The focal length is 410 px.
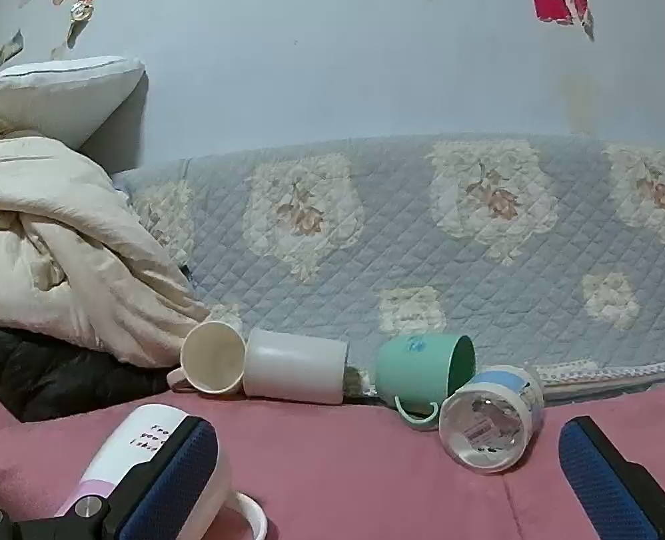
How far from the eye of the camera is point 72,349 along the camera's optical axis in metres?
0.39

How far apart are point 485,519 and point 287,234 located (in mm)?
487

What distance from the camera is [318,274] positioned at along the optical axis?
23.70 inches

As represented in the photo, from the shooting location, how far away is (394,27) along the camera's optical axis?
0.68m

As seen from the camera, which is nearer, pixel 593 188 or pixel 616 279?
pixel 616 279

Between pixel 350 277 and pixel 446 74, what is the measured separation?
41.1 centimetres

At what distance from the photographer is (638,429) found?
0.917 ft

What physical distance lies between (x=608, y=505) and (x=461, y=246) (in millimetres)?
512

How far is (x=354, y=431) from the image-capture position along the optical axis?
0.36 meters

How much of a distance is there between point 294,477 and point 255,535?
83mm

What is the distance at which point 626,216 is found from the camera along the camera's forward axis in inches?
19.94

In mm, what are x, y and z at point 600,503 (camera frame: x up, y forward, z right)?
(-57, 71, 63)

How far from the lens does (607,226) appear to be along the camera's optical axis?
1.679 ft

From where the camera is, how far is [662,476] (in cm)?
19.4

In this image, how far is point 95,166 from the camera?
0.54 meters

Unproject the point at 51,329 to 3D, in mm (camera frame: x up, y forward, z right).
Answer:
(-58, 371, -313)

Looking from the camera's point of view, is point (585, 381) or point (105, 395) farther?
point (585, 381)

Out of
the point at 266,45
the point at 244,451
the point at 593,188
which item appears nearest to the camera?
the point at 244,451

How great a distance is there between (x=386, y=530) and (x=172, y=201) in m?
0.64

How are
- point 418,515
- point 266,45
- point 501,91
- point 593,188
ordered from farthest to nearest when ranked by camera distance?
point 266,45 > point 501,91 > point 593,188 > point 418,515

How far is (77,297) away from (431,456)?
412 mm

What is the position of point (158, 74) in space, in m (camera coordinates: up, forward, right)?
(0.441, 0.791, -0.402)
